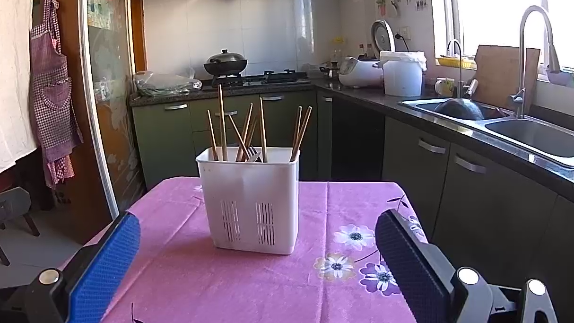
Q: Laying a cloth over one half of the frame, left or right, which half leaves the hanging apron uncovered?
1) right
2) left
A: 1)
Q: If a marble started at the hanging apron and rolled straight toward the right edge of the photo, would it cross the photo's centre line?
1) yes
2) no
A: 1)
